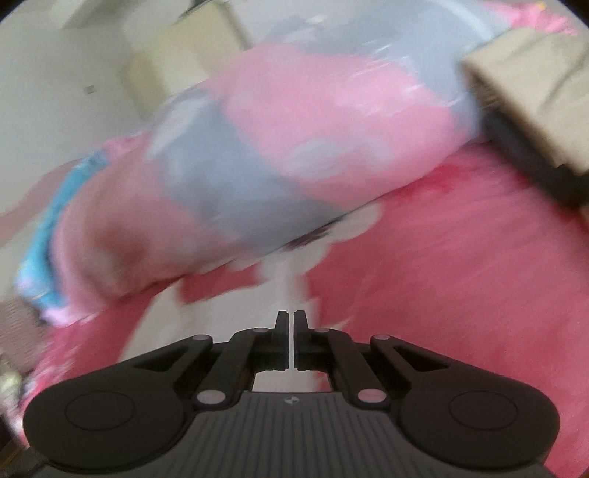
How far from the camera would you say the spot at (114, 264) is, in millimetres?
Approx. 435 millimetres.

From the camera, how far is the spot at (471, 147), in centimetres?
Approx. 33.1 centimetres.

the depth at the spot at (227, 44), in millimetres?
Approx. 1574 millimetres.

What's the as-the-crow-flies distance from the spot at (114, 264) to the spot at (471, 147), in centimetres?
Approx. 63.8 centimetres.

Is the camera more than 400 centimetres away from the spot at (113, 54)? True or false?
False.

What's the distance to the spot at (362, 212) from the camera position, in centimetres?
Approx. 34.0 centimetres.

